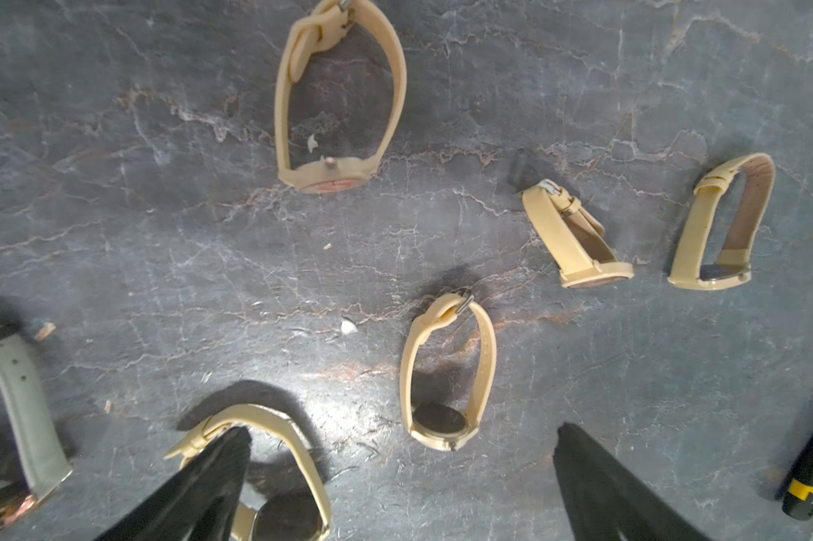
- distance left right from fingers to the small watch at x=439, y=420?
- 21 mm to the right
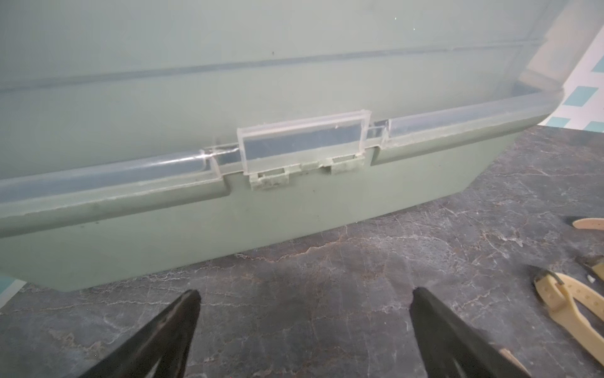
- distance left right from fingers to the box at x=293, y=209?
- 8 mm to the left
